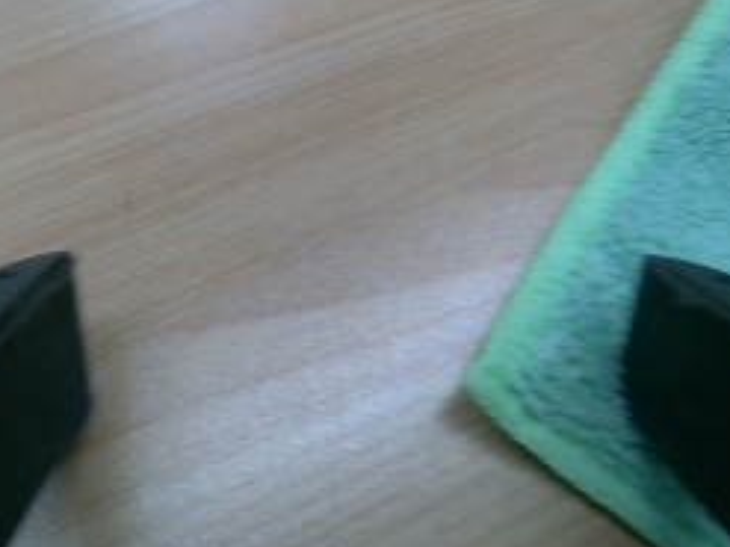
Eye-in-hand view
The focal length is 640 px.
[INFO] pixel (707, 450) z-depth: 0.078 m
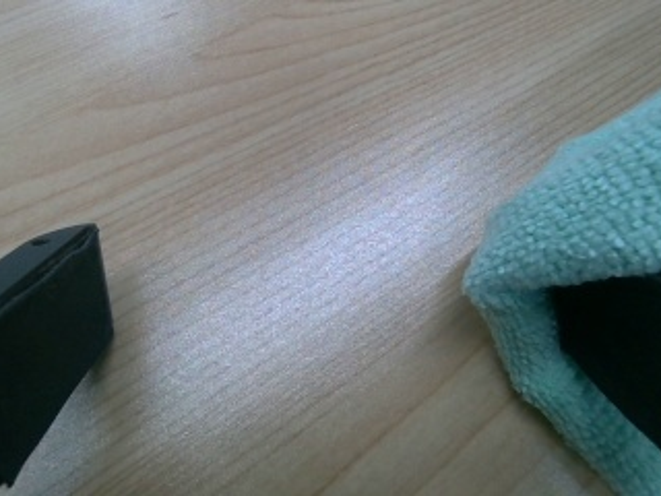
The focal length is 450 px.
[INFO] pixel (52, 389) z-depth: 0.065 m
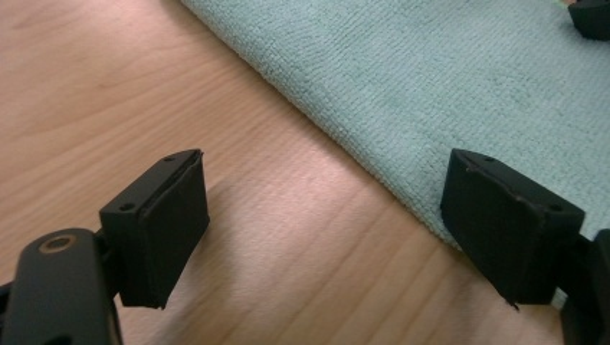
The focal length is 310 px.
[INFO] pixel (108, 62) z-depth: 0.130 m
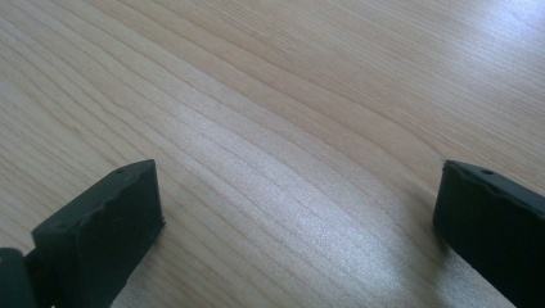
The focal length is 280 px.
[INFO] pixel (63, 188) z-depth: 0.103 m
